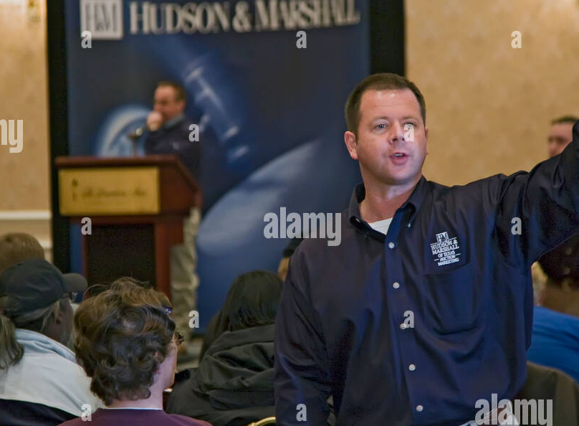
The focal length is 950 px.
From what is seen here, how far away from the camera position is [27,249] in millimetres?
3527

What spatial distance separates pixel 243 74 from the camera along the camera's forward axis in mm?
6375

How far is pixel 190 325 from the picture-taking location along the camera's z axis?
5946 millimetres

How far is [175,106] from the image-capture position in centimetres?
647

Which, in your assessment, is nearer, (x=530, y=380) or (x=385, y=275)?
(x=385, y=275)

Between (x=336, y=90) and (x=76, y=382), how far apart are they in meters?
3.92

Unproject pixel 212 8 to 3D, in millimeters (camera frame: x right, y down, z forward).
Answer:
(-500, -1324, 6280)

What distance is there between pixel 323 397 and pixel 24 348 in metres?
1.04

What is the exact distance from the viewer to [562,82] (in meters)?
6.66

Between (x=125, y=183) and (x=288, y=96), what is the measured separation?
1.59m

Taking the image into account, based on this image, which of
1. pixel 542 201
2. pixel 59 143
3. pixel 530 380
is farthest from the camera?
pixel 59 143

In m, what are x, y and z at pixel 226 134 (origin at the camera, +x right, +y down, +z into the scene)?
(-0.43, -0.53, 6.51)

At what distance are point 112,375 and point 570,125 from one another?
3339mm

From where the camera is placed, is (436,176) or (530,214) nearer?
(530,214)

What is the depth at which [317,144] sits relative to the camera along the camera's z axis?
6.27m

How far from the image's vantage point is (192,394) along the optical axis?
255 cm

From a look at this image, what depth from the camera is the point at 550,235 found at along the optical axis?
1.76 m

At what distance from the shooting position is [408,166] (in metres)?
1.86

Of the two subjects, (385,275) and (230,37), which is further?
(230,37)

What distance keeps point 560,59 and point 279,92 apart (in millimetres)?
2006

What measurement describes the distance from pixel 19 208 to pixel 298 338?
5720 mm

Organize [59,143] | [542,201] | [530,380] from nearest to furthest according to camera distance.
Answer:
[542,201] < [530,380] < [59,143]

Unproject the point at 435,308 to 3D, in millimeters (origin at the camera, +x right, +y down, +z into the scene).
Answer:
(279, 183, 1815)
